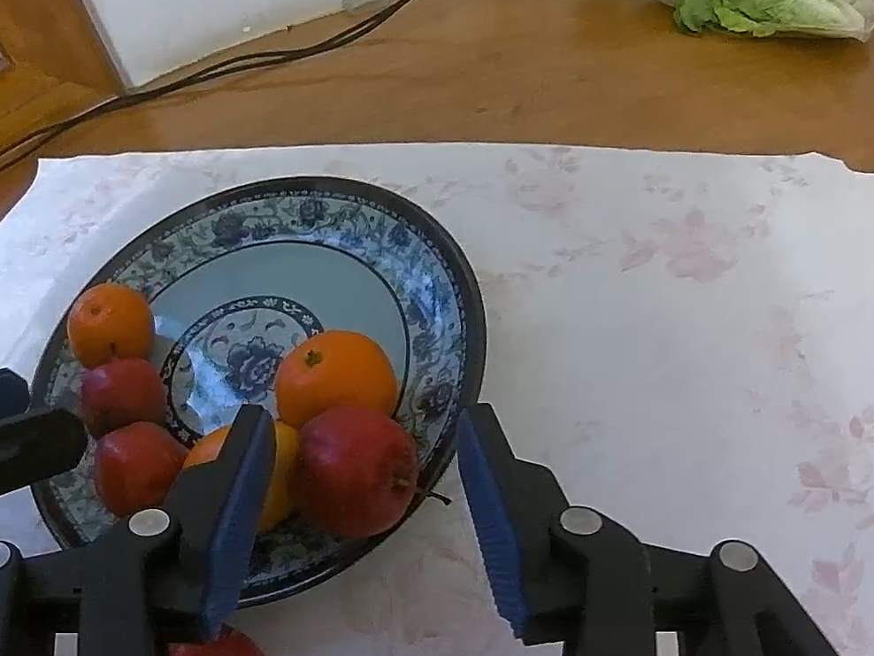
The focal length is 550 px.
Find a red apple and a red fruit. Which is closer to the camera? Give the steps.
Red apple: at (134, 460), depth: about 14.1 cm
Red fruit: at (356, 468), depth: about 11.7 cm
Comparison: 11.7 < 14.1
Answer: red fruit
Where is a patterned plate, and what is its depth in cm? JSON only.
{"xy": [257, 269], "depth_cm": 22.2}
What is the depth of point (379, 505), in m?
0.116
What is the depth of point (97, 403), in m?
0.163
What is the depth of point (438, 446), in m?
0.142
